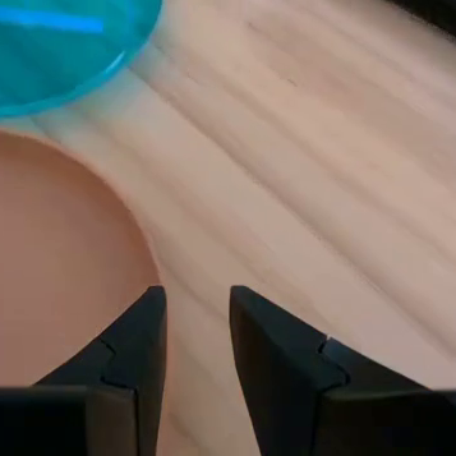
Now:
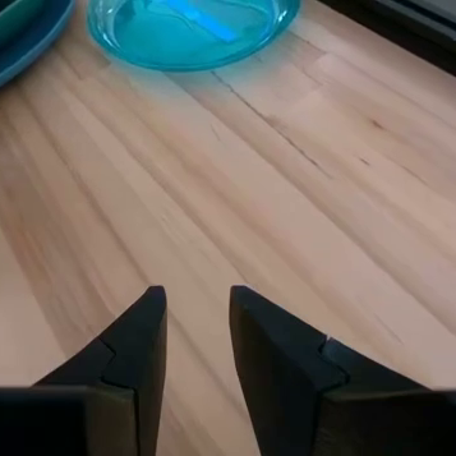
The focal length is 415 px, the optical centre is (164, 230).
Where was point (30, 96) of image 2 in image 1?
out of view
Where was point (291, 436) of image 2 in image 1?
on the gripper
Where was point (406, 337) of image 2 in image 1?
[276, 247]
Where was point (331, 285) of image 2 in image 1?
[202, 202]
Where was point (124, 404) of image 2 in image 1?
on the gripper
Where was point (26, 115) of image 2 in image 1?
out of view
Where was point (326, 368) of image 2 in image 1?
on the gripper
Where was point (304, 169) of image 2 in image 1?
[177, 81]
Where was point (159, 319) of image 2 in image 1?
on the gripper
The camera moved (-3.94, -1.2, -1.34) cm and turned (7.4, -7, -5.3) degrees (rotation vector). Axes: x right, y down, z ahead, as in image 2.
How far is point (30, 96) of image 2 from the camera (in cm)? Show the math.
Match in image 1: out of view, so can't triangulate
Depth by eye ≈ 29.0 cm
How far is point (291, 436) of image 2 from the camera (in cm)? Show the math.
Match in image 1: it moves with the camera, so can't triangulate
Depth by eye ≈ 7.1 cm
